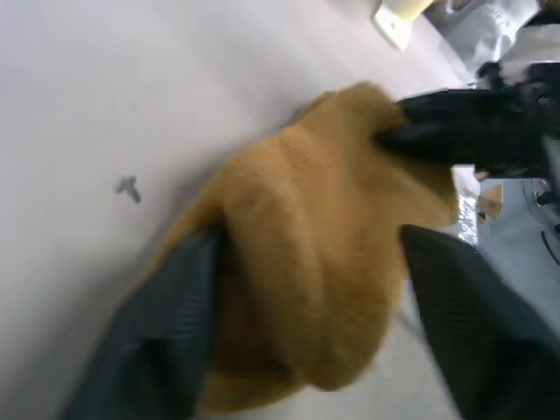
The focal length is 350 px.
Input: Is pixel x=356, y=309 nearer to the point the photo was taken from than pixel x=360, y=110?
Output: yes
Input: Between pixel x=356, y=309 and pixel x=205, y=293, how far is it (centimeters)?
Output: 3.9 centimeters
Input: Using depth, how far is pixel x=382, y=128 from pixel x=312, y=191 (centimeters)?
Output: 8.8 centimeters
